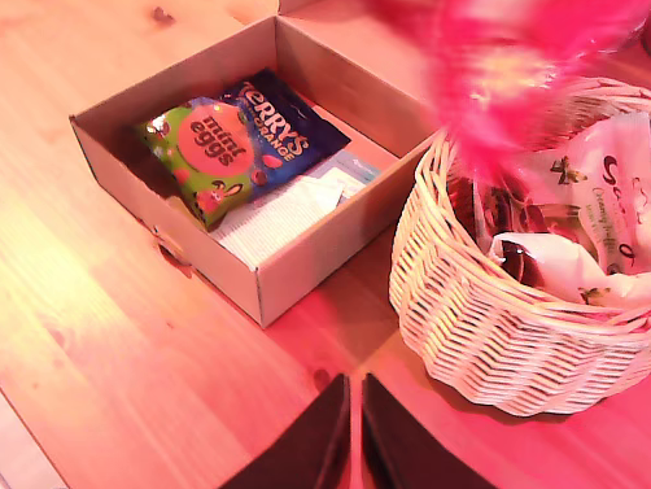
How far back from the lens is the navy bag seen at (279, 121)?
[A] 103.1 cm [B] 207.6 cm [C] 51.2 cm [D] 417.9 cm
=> [C] 51.2 cm
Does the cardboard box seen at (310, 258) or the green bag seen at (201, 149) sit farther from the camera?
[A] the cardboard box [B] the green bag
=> [B] the green bag
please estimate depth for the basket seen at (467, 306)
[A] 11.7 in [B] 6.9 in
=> [A] 11.7 in
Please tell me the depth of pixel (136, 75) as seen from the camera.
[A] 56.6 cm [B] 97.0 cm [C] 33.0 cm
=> [A] 56.6 cm
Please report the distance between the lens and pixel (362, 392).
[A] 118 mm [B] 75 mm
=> [A] 118 mm
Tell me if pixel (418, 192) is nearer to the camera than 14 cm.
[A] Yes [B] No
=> [B] No
